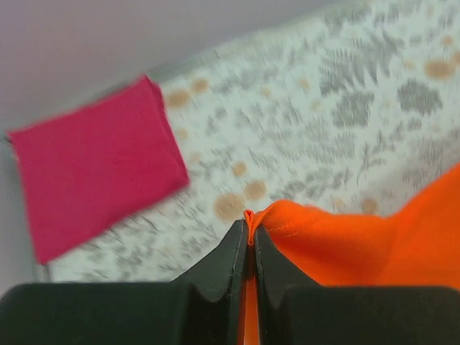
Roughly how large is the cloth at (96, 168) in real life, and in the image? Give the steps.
True span ≈ 22.5 cm
Edge pixels: (25, 198), (173, 138)
Apparent span = √((173 - 25)² + (198 - 138)²) = 160 px
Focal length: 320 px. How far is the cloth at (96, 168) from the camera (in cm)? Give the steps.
Distance from the camera = focal length · true span / apparent span = 320 · 22.5 / 160 = 45.0 cm
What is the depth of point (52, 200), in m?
0.430
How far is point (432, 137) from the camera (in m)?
0.409
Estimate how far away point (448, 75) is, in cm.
44.3
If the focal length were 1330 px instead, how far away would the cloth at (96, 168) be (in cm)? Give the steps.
Distance from the camera = focal length · true span / apparent span = 1330 · 22.5 / 160 = 187.0 cm
